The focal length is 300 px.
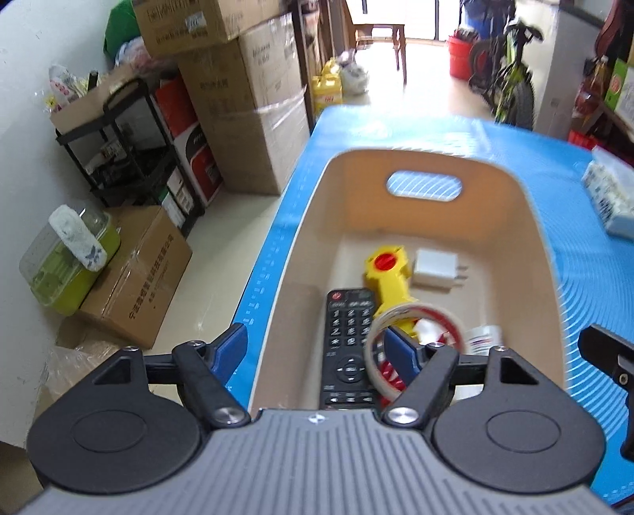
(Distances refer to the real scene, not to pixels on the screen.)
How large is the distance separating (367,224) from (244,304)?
169mm

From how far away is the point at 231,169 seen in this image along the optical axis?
1030 millimetres

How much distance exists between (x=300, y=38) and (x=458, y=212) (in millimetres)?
1053

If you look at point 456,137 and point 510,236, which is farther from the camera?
point 456,137

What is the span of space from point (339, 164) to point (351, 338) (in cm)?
16.5

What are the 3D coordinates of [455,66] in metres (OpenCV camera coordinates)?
(0.951, -1.355, 1.577)

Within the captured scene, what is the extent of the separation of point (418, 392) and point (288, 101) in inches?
42.85

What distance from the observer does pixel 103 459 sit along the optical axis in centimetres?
3.6

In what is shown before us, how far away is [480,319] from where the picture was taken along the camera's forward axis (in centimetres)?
27.2

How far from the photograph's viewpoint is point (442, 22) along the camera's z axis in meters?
2.00

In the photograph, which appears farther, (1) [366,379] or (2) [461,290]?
(2) [461,290]

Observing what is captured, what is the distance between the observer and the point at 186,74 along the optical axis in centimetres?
71.3

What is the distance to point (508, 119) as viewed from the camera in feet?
2.17

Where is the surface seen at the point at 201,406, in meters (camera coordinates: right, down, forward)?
(-0.028, 0.036, 0.062)

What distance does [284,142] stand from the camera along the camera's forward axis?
3.343 ft

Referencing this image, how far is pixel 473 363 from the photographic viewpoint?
86 millimetres

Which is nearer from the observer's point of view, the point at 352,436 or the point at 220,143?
the point at 352,436

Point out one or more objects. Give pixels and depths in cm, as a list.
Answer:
- bin [527,222]: 21.5 cm
